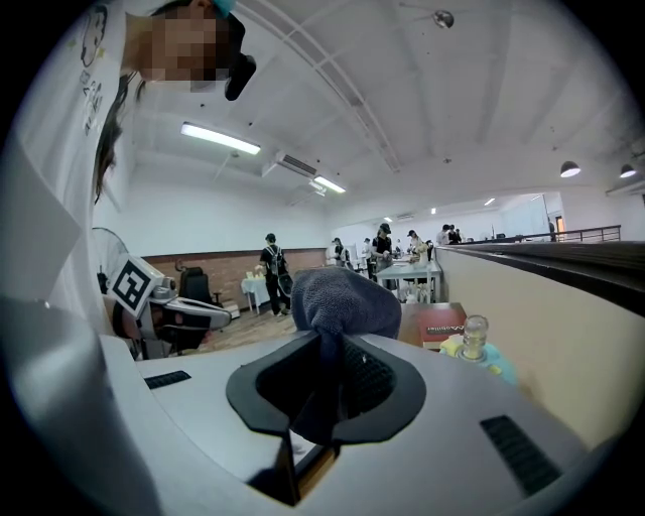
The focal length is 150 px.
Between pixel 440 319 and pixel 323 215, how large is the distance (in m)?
5.53

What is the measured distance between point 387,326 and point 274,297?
3.06 metres

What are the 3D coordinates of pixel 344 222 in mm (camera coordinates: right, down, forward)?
(494, -1219, 5291)

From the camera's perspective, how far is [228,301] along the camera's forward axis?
9.203 feet

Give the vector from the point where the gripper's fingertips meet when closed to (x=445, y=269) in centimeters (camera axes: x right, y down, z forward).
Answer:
(107.5, 6.8, 109.8)

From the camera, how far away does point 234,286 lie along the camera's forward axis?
118.73 inches

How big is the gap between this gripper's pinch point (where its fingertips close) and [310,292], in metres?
0.03

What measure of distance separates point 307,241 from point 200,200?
3.20 meters

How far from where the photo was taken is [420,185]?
3652 millimetres

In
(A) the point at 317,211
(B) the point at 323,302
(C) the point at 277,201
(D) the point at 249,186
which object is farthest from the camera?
(A) the point at 317,211

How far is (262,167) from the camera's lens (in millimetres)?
2997

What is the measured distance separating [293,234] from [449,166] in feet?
15.70

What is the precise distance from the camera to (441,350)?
0.525 ft

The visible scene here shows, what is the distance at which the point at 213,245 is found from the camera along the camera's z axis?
2.68 meters

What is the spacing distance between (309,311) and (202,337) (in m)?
0.24

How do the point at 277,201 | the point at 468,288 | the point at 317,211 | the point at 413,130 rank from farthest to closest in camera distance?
1. the point at 317,211
2. the point at 277,201
3. the point at 413,130
4. the point at 468,288

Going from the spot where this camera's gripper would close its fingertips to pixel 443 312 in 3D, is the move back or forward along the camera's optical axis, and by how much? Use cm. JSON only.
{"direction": "forward", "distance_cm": 40.2}

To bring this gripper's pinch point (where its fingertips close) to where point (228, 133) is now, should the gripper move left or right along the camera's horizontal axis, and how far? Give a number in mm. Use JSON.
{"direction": "left", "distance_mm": 1434}

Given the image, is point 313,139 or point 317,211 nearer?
point 313,139

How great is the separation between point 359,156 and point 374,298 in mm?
4175

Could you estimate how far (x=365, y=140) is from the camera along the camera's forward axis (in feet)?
8.79

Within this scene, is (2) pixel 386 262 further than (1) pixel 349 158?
No

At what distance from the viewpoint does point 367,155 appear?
3340 mm

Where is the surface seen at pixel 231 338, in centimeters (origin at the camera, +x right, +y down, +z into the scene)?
(-153.6, 126.8, 194.7)

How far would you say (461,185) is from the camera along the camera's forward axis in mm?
2984

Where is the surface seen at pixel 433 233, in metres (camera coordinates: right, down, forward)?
(3.300, -0.742, 4.276)

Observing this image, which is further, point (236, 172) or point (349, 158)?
point (349, 158)
